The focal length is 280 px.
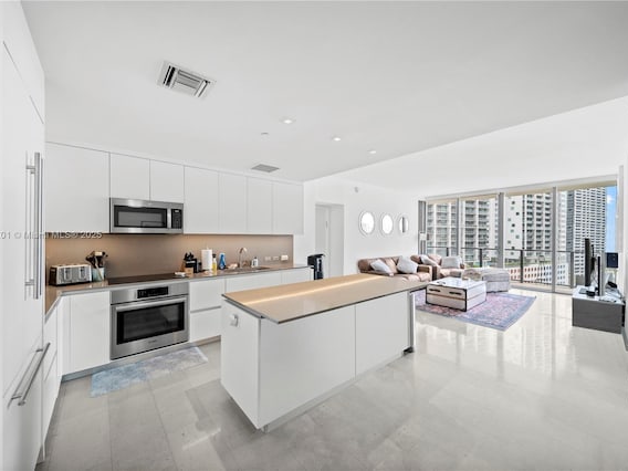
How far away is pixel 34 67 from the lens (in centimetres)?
151

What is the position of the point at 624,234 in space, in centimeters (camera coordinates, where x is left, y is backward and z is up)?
(-429, -388, 1)

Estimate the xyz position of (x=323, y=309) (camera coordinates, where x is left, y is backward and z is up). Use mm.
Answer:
(-70, -2113, -554)

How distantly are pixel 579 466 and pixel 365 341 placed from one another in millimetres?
1508

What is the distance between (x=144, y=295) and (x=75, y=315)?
575 mm

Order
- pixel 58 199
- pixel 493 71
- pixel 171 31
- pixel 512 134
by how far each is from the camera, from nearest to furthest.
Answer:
1. pixel 171 31
2. pixel 493 71
3. pixel 58 199
4. pixel 512 134

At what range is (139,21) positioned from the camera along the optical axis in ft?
4.31

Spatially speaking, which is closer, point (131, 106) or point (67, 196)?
point (131, 106)

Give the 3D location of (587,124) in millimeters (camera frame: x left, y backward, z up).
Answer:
(-3122, -3202, 1268)

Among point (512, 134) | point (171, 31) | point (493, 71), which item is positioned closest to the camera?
point (171, 31)

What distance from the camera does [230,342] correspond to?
2.24 meters

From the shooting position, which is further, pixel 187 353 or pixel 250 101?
pixel 187 353

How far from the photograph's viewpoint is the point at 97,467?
169cm

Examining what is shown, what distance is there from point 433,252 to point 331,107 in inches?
325

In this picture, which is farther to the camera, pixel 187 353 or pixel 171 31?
pixel 187 353

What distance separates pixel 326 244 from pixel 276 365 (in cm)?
461

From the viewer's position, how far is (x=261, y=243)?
477 cm

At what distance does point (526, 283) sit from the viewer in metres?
7.39

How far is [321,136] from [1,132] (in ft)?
7.41

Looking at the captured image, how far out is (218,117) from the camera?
2.37 m

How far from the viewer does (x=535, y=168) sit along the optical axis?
5.31 metres

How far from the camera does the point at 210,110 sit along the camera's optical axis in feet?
7.32

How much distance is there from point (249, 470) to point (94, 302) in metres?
2.21
